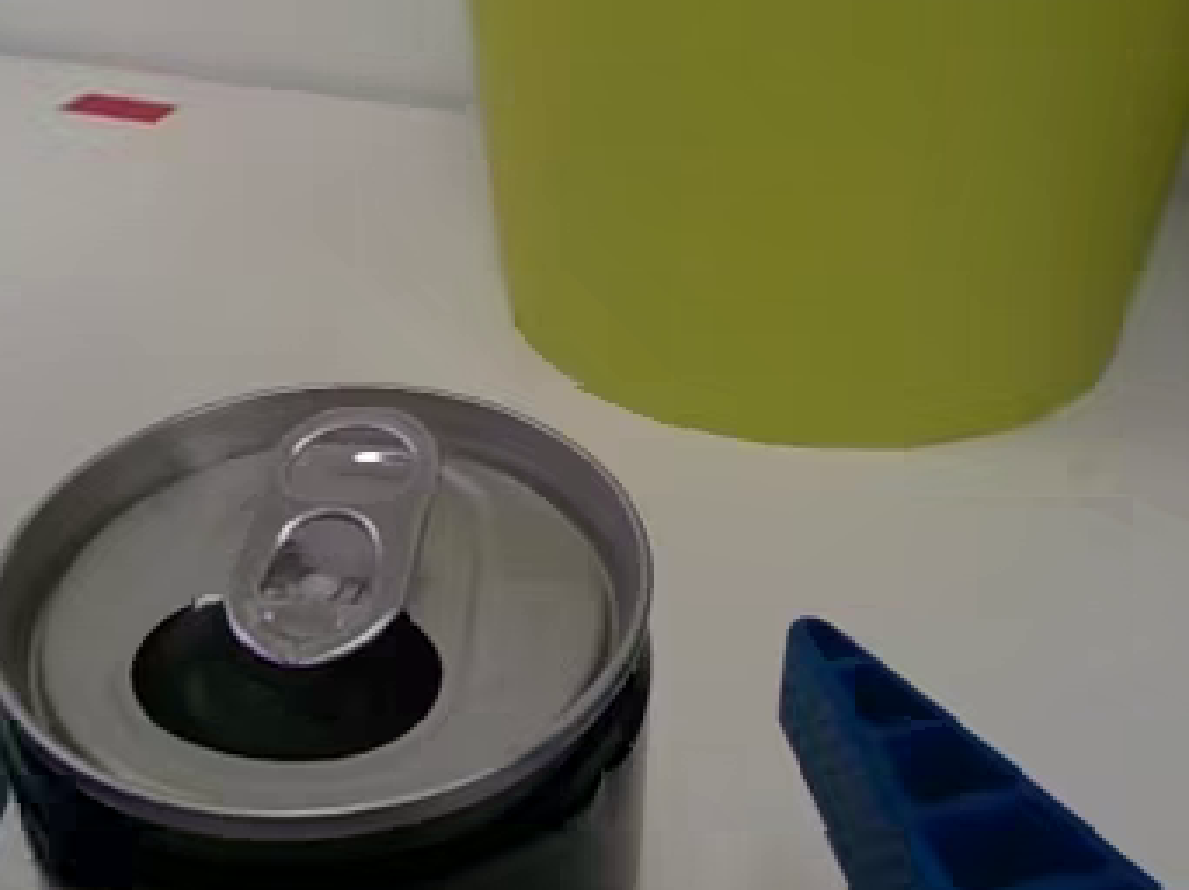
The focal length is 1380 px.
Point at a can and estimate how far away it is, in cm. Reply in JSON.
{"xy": [332, 804], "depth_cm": 8.9}
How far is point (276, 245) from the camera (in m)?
0.408
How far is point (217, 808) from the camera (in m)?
0.088
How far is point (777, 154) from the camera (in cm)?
26.7
